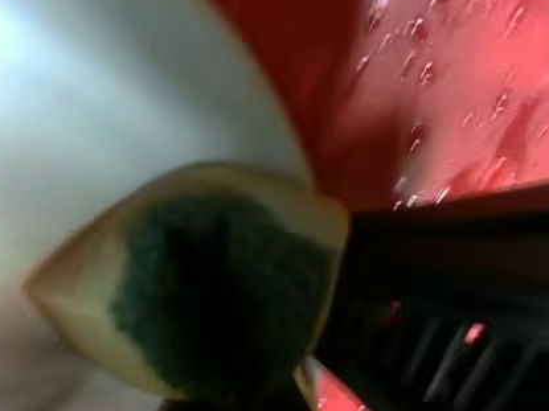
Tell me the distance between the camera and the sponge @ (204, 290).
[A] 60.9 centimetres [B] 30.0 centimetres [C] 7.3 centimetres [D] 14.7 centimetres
[C]
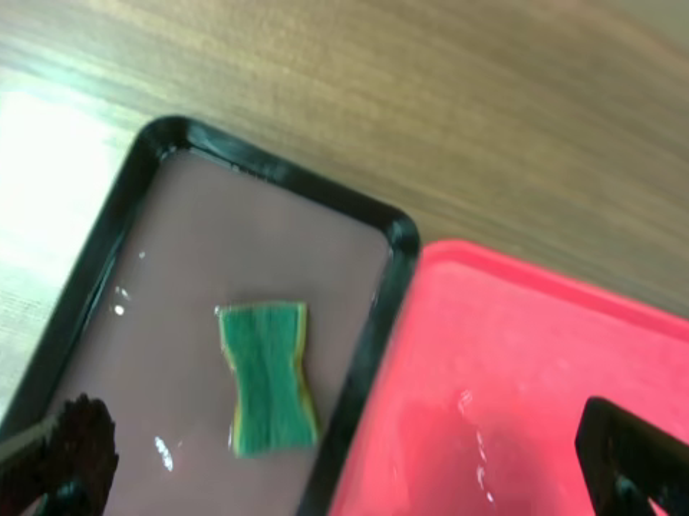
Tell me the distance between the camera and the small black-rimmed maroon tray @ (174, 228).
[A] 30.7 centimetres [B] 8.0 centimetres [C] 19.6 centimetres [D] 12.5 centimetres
[A]
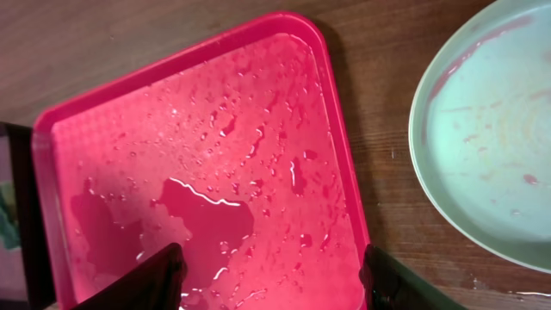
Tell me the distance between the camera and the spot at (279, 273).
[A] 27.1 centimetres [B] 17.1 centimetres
[A]
